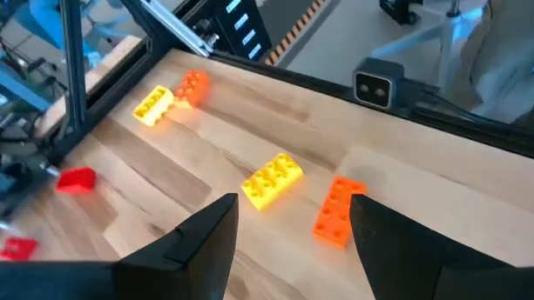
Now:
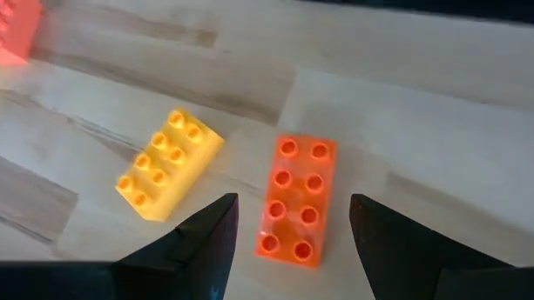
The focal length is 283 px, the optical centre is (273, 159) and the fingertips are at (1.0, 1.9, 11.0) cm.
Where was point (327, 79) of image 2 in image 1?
[369, 153]
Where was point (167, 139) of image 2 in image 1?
[274, 166]
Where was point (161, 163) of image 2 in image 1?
[269, 178]
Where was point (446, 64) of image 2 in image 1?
[440, 158]
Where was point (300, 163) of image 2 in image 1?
[344, 192]
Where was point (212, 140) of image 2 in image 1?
[298, 172]
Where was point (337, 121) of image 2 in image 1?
[370, 176]
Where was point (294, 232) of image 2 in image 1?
[334, 224]
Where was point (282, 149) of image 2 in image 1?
[336, 183]
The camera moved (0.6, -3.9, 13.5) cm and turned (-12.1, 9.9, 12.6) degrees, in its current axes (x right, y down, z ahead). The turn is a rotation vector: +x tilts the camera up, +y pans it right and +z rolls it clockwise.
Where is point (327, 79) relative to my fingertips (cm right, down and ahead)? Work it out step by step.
In image 1: (369, 153)
Lens distortion: small
Without the rotation = (369, 153) rotated by (12.1, -9.9, -12.6) degrees = (309, 78)
Disparity in x = 309 - 327 = -18 px
Pixels from centre = 309 - 273 = 36 px
Depth = (focal length × move right - pixels from centre × move ahead) / disparity = (283 × 0.6 - 36 × 13.5) / (-18) = (169.8 - 486) / (-18) = -316.2 / (-18) = 17.6 cm
Right of the camera = (x - centre x) × depth / focal length = (327 - 273) × 17.6 / 283 = 3.4 cm
Down from the camera = (y - centre y) × depth / focal length = (79 - 159) × 17.6 / 283 = -5.0 cm
From the fingertips = (right, down, depth) - fingertips = (3.4, -5.0, 17.6) - (1.0, 1.9, 11.0) = (2.4, -6.9, 6.6) cm
Between the fingers? no
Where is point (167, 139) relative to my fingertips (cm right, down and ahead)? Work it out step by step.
In image 1: (274, 166)
Lens distortion: small
Without the rotation = (274, 166) rotated by (12.1, -9.9, -12.6) degrees = (219, 111)
Disparity in x = 219 - 167 = 52 px
Pixels from centre = 219 - 273 = -54 px
Depth = (focal length × move right - pixels from centre × move ahead) / disparity = (283 × 0.6 - (-54) × 13.5) / 52 = (169.8 - (-729)) / 52 = 898.8 / 52 = 17.3 cm
Right of the camera = (x - centre x) × depth / focal length = (167 - 273) × 17.3 / 283 = -6.5 cm
Down from the camera = (y - centre y) × depth / focal length = (139 - 159) × 17.3 / 283 = -1.2 cm
From the fingertips = (right, down, depth) - fingertips = (-6.5, -1.2, 17.3) - (1.0, 1.9, 11.0) = (-7.5, -3.1, 6.3) cm
Between the fingers? no
